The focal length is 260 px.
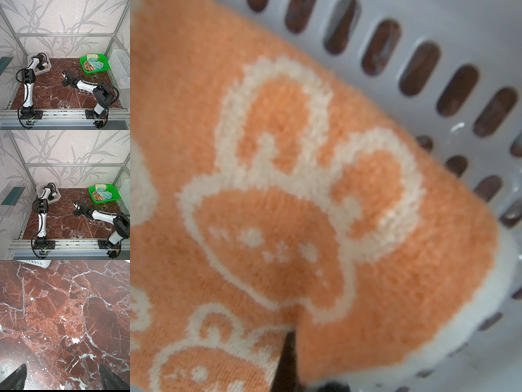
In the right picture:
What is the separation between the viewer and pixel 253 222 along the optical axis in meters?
0.068

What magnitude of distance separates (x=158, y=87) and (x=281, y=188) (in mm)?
34

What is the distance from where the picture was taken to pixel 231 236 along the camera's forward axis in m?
0.071

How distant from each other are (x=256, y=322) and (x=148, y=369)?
0.059 m

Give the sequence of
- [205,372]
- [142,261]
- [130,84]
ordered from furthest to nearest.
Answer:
[205,372] > [142,261] > [130,84]

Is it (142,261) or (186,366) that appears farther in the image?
(186,366)

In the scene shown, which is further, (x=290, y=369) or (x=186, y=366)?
(x=186, y=366)

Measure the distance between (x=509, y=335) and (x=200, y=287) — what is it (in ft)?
0.340

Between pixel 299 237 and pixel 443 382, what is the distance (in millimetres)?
89

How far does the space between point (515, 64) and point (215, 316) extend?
4.22 inches

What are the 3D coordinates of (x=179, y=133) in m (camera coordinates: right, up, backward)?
(-0.034, 0.013, -0.059)

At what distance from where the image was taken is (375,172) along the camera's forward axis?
0.179ft

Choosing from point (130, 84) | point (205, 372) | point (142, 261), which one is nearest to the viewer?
point (130, 84)

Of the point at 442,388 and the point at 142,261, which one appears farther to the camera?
the point at 442,388

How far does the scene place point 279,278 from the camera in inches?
3.04

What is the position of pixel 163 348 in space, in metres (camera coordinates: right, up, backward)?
(-0.063, -0.055, -0.098)

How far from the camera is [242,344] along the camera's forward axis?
0.303ft

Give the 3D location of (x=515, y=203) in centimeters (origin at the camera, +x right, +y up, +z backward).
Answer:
(5.0, -0.2, -7.3)

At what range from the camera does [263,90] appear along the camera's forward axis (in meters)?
0.055

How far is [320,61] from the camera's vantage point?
0.065 m

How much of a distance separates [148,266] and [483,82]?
105mm

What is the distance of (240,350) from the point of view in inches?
3.69

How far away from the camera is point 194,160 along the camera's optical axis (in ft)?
0.202
